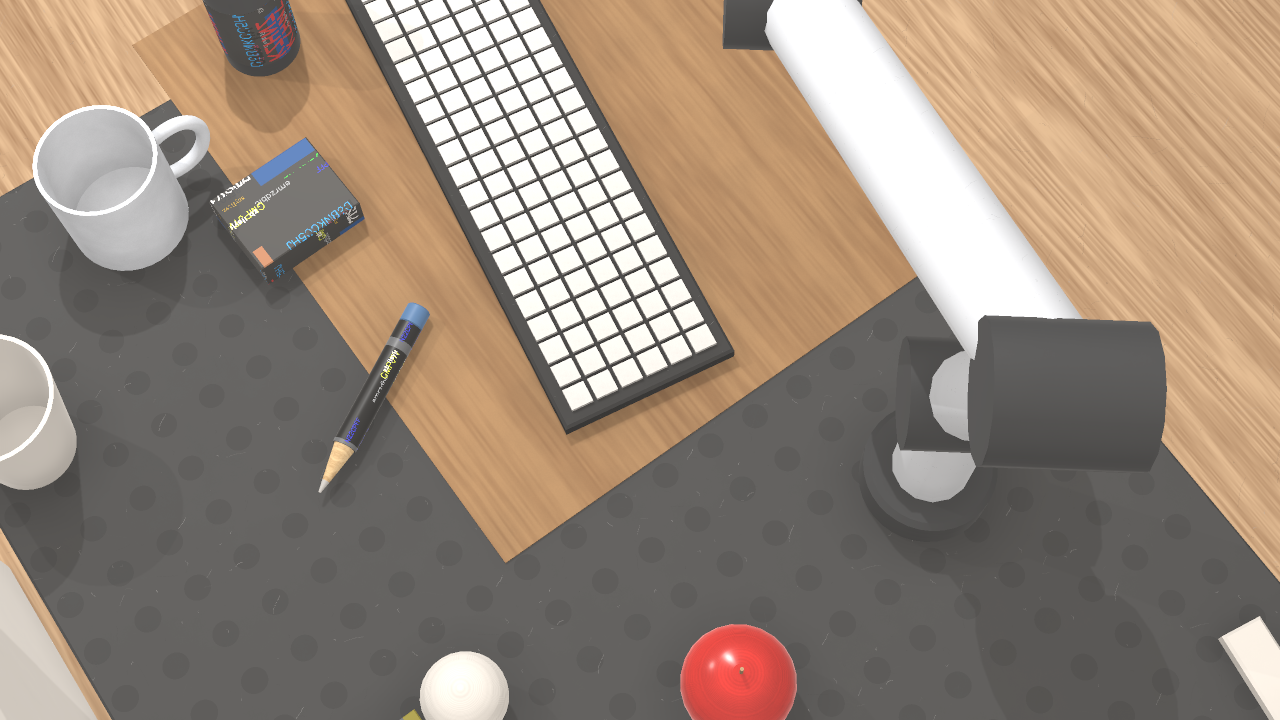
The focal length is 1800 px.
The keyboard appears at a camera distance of 1.3 m.
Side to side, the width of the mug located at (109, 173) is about 0.1 m.
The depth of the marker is 1.2 m.
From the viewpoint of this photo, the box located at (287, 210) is 1.3 m away.
